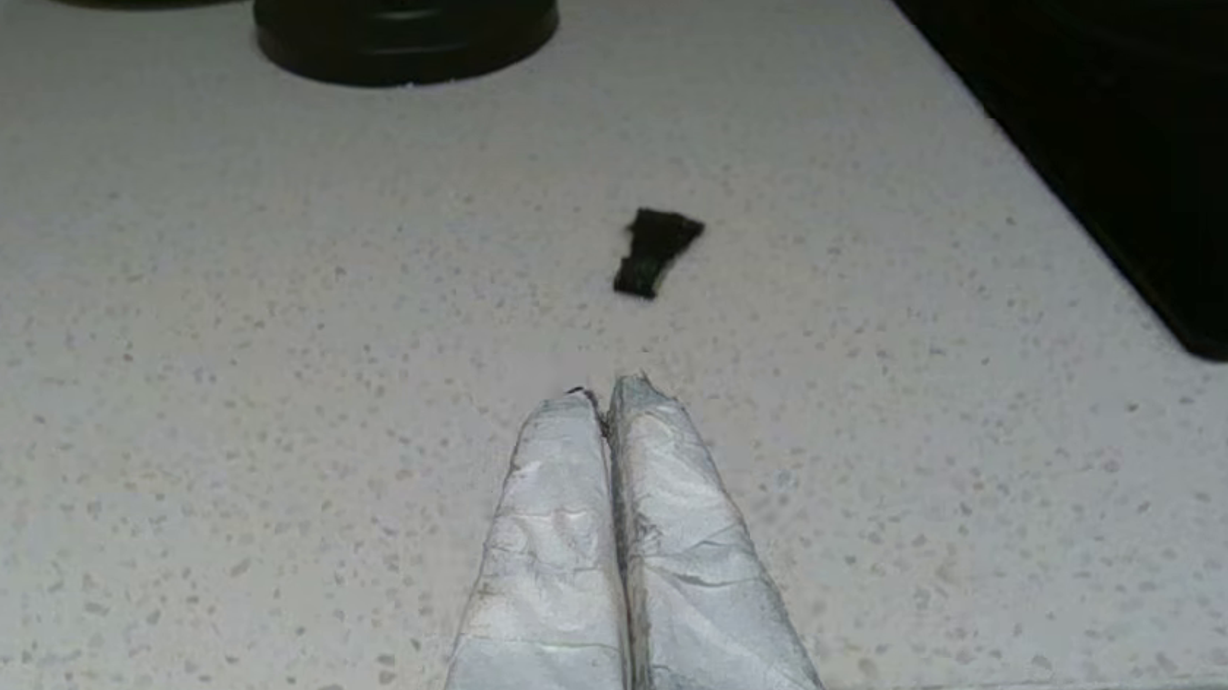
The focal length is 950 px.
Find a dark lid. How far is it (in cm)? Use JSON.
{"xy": [402, 13], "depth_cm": 40.9}
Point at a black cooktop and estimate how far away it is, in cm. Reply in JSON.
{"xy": [1208, 67], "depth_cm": 38.1}
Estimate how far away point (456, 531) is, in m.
0.228
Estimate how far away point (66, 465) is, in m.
0.243
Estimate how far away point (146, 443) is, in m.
0.249
